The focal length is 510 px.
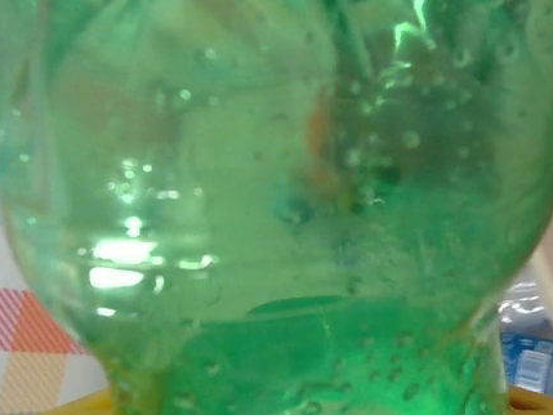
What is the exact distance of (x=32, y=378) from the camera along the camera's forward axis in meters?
0.769

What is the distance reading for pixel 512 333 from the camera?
39.3cm

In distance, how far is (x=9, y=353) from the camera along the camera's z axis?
74.9 cm

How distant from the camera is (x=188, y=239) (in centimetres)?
5.9

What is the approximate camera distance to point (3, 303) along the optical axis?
2.447 ft

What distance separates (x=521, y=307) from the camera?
0.396 metres

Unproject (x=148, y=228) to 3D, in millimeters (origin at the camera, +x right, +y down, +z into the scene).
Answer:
(-15, 2, 59)

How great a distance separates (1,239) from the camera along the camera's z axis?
0.748m

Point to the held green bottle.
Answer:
[291,165]

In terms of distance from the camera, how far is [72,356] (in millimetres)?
813
